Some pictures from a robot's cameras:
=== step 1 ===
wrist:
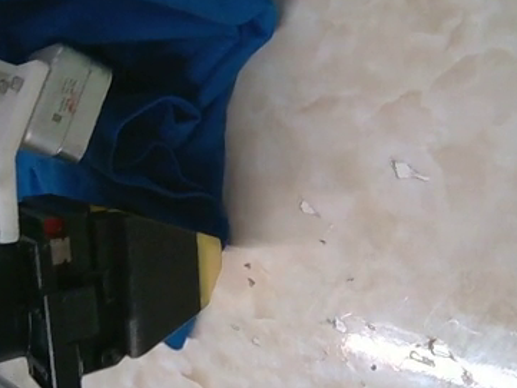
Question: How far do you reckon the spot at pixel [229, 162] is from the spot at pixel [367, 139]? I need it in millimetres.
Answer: Looks like 81 mm.

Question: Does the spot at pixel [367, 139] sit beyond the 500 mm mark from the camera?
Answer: No.

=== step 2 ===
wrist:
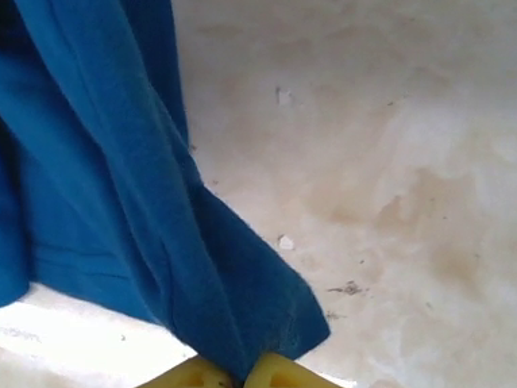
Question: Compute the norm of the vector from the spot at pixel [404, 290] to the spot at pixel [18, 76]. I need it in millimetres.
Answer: Best guess: 211 mm.

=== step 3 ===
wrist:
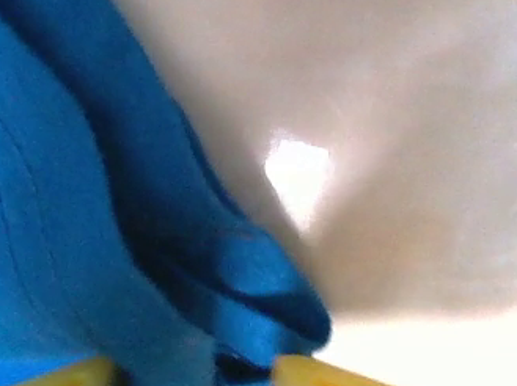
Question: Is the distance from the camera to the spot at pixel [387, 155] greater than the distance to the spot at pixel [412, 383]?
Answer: No.

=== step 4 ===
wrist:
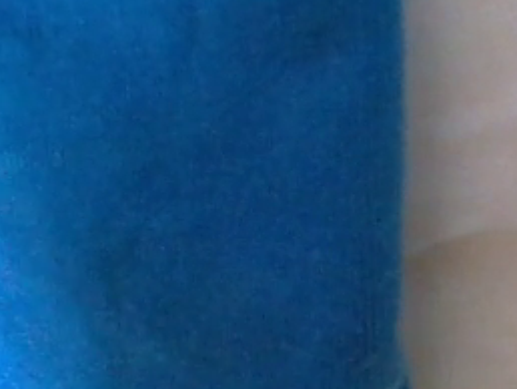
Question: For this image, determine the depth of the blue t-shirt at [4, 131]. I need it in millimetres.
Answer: I'd say 81 mm.

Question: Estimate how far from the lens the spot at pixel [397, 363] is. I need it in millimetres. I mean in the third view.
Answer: Roughly 108 mm.

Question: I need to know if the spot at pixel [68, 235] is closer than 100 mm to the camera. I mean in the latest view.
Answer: Yes.

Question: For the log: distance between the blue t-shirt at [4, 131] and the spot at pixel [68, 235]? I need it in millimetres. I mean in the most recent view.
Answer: Straight line: 13 mm.

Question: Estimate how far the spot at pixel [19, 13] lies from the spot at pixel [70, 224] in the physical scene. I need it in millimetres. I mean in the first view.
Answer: I get 90 mm.

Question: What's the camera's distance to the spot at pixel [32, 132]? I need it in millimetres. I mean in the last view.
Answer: 80 mm or so.

